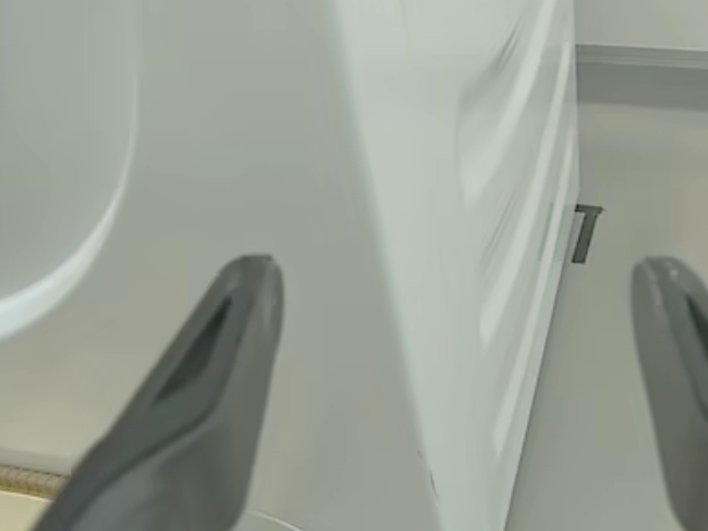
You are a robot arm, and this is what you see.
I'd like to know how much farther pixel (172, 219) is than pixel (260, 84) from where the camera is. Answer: Around 4.8 cm
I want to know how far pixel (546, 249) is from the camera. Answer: Around 64.8 cm
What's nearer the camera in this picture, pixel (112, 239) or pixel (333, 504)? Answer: Pixel (112, 239)
